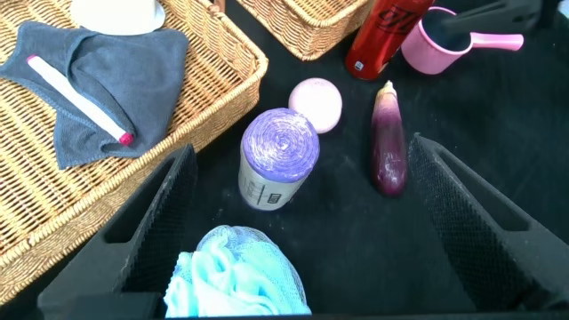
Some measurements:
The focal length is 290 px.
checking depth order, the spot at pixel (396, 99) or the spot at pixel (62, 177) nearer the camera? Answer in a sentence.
Depth-wise, of the spot at pixel (396, 99) and the spot at pixel (62, 177), the nearer is the spot at pixel (62, 177).
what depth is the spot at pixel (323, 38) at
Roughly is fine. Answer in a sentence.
The spot at pixel (323, 38) lies at roughly 385 millimetres from the camera.
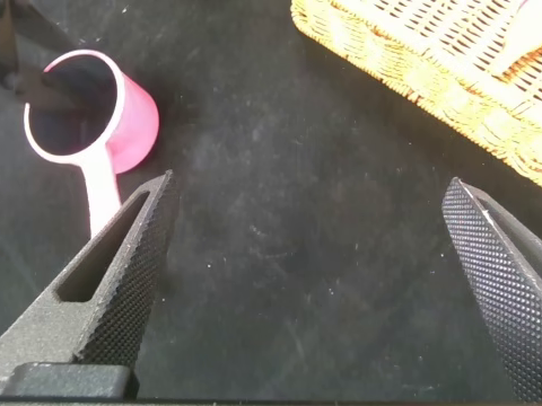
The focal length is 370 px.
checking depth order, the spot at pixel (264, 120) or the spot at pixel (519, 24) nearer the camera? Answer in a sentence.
Depth-wise, of the spot at pixel (264, 120) and the spot at pixel (519, 24), the nearer is the spot at pixel (519, 24).
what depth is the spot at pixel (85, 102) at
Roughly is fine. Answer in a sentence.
The spot at pixel (85, 102) lies at roughly 326 millimetres from the camera.
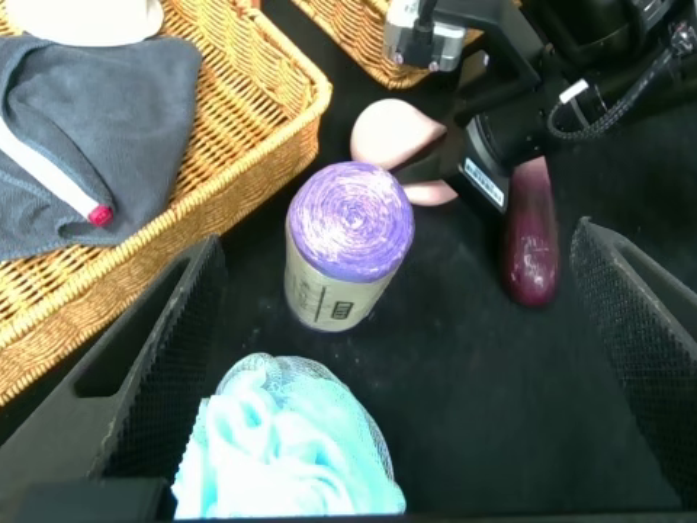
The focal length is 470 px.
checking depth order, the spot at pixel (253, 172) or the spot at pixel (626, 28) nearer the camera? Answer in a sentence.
Depth-wise, of the spot at pixel (253, 172) and the spot at pixel (626, 28), the nearer is the spot at pixel (626, 28).
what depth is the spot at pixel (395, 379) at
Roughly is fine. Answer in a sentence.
The spot at pixel (395, 379) lies at roughly 314 millimetres from the camera.
